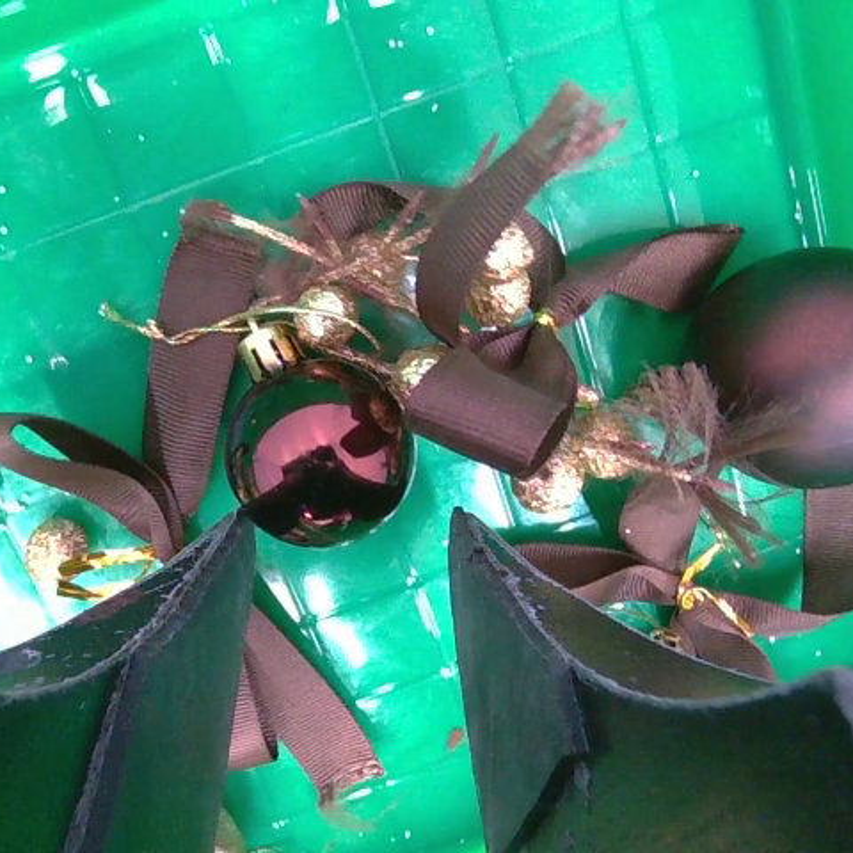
Q: How far are the fingers' ends from the dark red bauble at (825, 333)?
A: Around 9.7 cm
